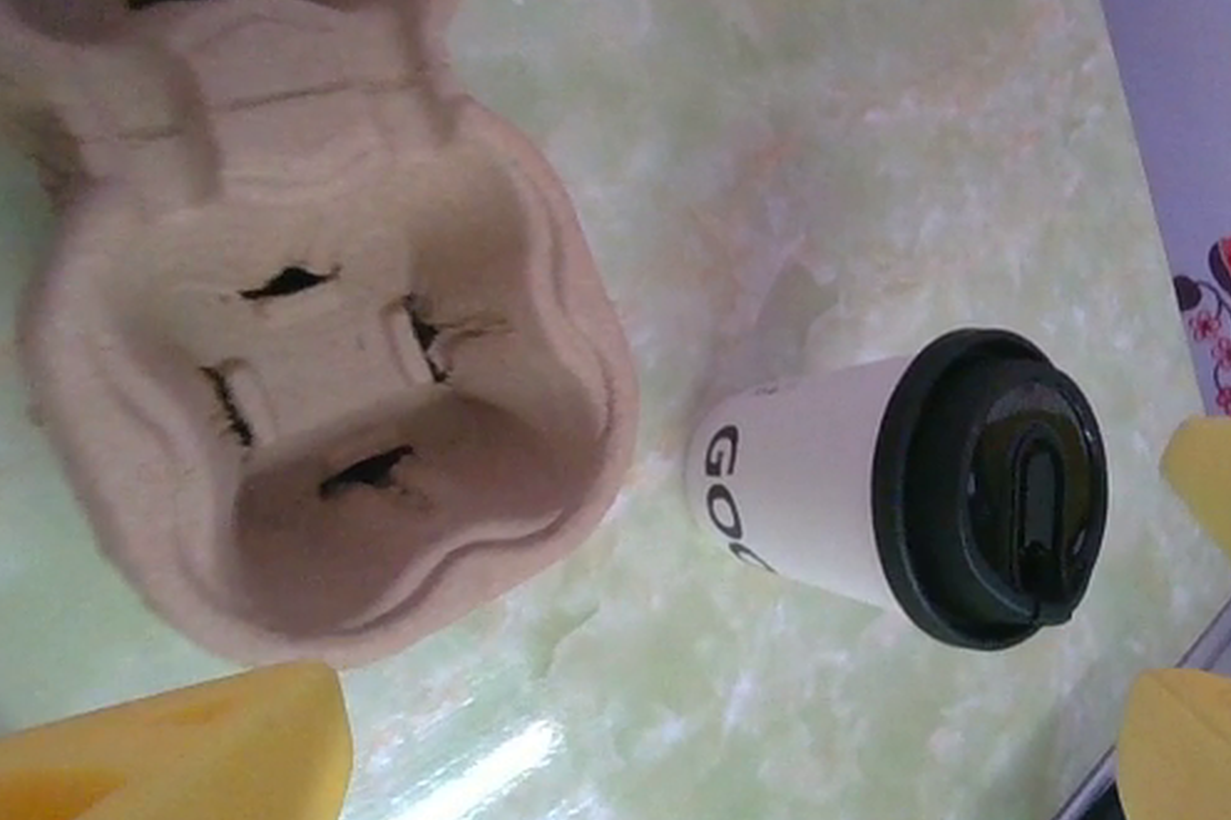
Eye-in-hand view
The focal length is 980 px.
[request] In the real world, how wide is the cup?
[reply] approx. 8.0 centimetres
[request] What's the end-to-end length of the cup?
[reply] approx. 12.3 centimetres
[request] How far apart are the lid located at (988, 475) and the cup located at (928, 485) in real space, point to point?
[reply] approx. 1.6 centimetres
